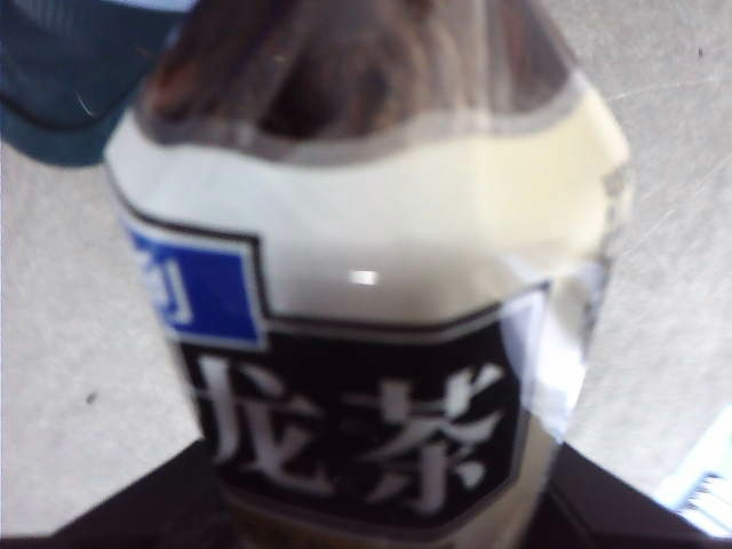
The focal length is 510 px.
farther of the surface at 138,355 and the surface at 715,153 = surface at 715,153
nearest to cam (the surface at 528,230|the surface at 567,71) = surface at 528,230
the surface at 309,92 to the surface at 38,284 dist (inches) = 7.2
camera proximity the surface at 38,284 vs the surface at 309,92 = surface at 309,92
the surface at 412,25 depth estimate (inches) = 5.1
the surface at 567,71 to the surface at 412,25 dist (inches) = 7.7
